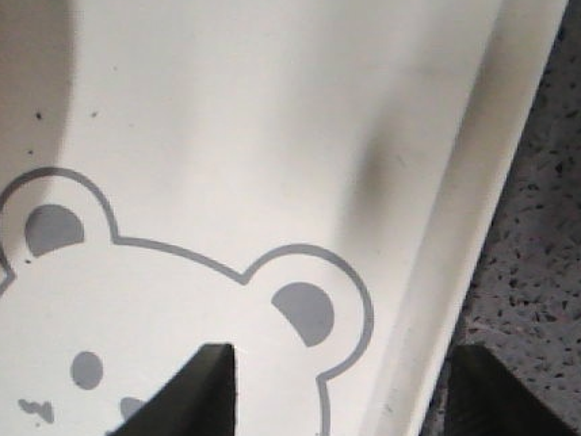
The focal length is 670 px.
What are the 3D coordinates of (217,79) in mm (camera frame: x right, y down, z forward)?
(-18, -34, 166)

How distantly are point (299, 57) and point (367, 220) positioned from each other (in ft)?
0.138

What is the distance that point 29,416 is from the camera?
0.192 m

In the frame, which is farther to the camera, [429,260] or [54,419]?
[54,419]

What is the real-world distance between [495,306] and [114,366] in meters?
0.101

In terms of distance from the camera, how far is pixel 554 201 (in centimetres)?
15.3

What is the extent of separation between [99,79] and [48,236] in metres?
0.044

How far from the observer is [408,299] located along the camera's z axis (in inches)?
6.47

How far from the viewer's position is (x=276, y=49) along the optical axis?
6.35 inches

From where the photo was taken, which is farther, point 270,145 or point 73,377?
point 73,377

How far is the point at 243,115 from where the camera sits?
166mm

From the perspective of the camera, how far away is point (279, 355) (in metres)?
0.173

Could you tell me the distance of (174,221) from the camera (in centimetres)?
17.4

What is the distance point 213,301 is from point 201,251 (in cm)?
1.3

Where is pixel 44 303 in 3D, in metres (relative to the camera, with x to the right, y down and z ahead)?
(-0.066, 0.023, 0.186)

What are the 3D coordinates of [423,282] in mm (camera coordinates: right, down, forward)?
(32, 16, 163)

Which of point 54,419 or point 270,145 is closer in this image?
point 270,145

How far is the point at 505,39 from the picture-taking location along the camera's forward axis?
15.0cm

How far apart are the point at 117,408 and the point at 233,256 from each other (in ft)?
0.179

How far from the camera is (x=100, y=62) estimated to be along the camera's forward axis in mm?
172

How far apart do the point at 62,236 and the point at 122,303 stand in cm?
2.3
